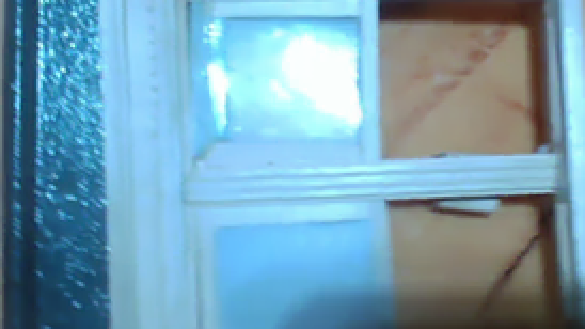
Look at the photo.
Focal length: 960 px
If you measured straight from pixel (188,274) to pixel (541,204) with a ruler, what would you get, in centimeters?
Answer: Close to 12.3 centimeters.
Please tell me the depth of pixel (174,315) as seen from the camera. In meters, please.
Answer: 0.289 meters from the camera.
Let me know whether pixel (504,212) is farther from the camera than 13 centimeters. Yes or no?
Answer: yes
